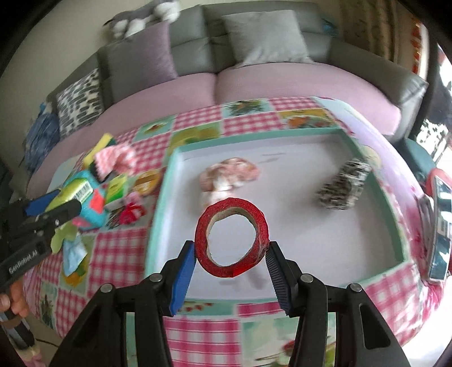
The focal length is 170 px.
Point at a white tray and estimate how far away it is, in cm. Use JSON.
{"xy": [311, 226], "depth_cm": 18.7}
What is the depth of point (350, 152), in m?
0.222
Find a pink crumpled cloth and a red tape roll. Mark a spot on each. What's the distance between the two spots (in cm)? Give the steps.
Pink crumpled cloth: at (229, 175), depth ≈ 21.5 cm
Red tape roll: at (231, 237), depth ≈ 20.1 cm
Offset in the image plane ≈ 7.5 cm
Depth offset = 21.5 − 20.1 = 1.4 cm
Straight-line distance = √(offset in the image plane² + depth offset²) = √(7.5² + 1.4²) = 7.6 cm
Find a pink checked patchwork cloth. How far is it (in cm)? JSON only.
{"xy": [119, 254], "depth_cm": 21.6}
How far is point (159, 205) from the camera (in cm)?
21.3
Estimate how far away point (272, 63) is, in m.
0.620
